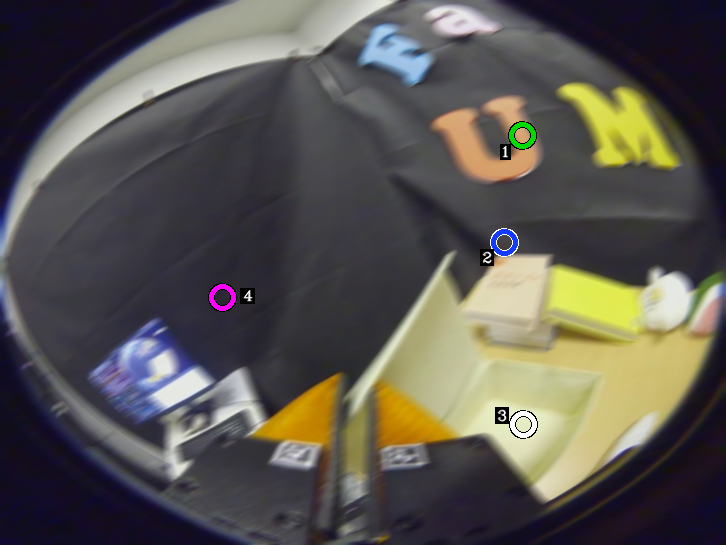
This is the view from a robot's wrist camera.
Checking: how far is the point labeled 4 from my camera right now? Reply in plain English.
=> The distance from the camera to the point labeled 4 comes out to 68.9 cm.
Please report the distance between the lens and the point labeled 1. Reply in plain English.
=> The z-distance from the camera to the point labeled 1 is 49.5 cm.
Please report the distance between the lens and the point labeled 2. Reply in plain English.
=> The point labeled 2 has a depth from the camera of 75.7 cm.
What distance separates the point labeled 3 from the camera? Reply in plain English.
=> The depth at the point labeled 3 is 27.4 cm.
